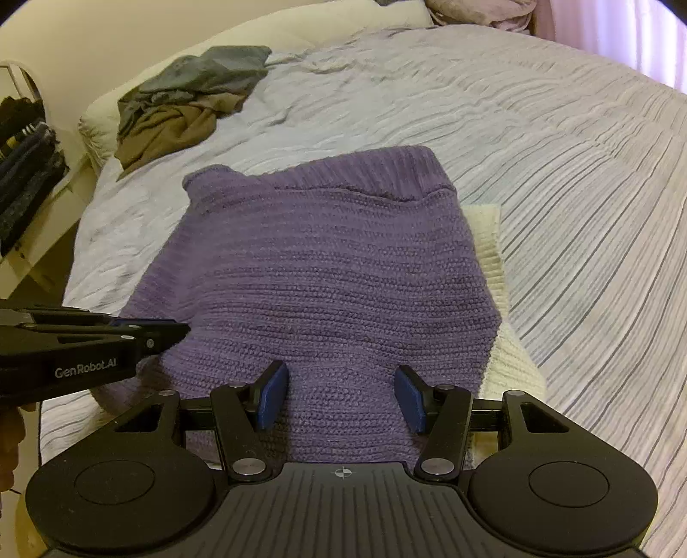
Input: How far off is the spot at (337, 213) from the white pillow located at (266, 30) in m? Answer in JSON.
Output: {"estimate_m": 1.086}
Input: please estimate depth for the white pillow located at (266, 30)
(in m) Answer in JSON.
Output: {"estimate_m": 0.779}
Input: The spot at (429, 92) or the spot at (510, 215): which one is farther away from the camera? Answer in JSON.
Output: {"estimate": "spot at (429, 92)"}
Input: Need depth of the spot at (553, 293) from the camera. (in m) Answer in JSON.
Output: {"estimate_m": 0.152}
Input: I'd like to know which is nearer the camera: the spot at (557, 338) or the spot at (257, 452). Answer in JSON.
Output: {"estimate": "spot at (257, 452)"}
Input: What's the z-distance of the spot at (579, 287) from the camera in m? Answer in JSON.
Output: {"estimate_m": 0.149}
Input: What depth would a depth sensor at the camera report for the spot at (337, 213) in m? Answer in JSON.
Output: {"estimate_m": 0.170}
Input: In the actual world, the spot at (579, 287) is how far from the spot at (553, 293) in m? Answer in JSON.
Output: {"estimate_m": 0.020}
